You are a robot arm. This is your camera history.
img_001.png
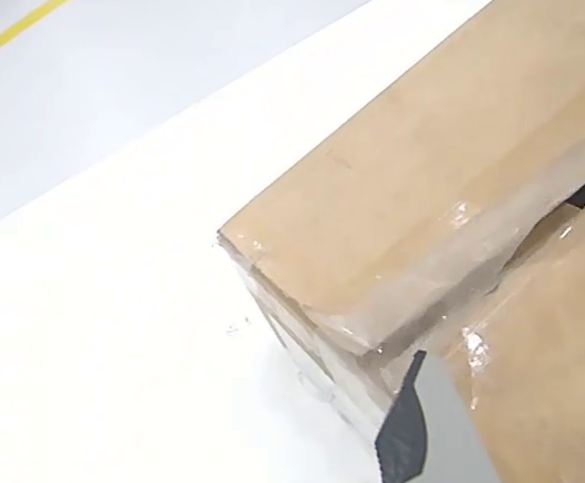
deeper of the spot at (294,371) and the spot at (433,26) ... the spot at (433,26)
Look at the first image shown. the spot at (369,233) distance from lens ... 27.8 centimeters
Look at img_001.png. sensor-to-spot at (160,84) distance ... 164.6 centimeters
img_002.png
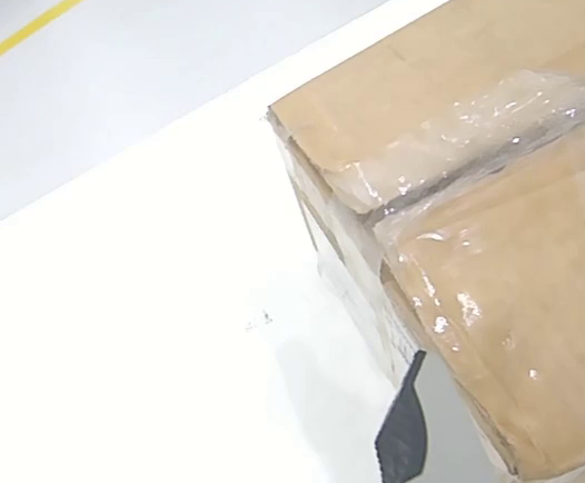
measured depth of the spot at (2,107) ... 183.3 centimeters
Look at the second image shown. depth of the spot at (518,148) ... 28.2 centimeters
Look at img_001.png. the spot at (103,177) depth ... 57.9 centimeters
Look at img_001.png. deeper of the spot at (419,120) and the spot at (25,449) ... the spot at (25,449)
